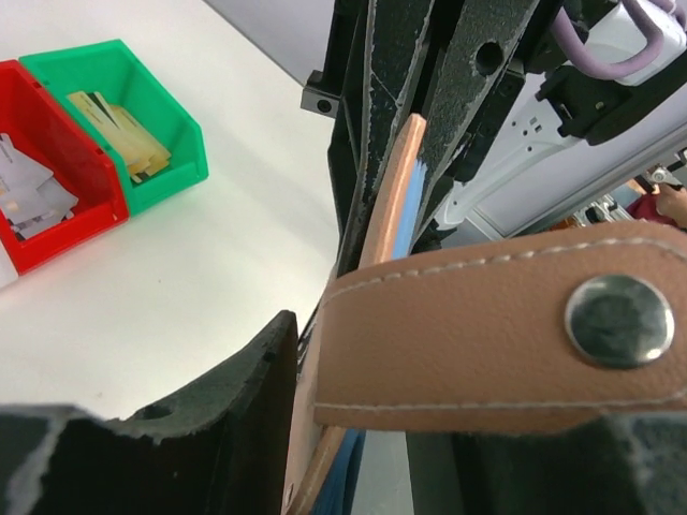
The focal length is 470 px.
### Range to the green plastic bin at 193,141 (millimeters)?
559 mm

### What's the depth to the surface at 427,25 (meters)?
0.130 m

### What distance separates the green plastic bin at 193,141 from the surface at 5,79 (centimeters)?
18.6 cm

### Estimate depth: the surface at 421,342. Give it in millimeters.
56 mm

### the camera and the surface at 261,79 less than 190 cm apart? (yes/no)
yes

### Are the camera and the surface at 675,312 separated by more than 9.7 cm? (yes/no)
no

